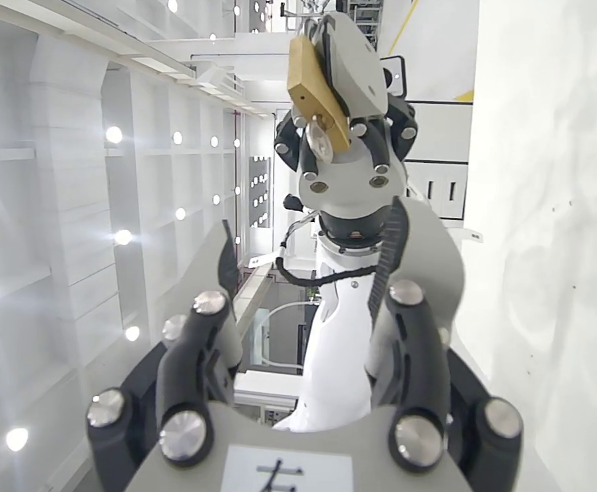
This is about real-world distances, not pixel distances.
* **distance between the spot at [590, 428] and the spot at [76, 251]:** 424 cm.
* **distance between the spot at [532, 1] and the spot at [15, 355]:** 426 cm.
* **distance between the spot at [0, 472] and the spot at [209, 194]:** 452 cm.
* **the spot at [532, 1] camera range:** 31 cm.
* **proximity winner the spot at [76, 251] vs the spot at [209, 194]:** The spot at [76, 251].
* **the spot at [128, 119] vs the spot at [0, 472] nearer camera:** The spot at [0, 472].
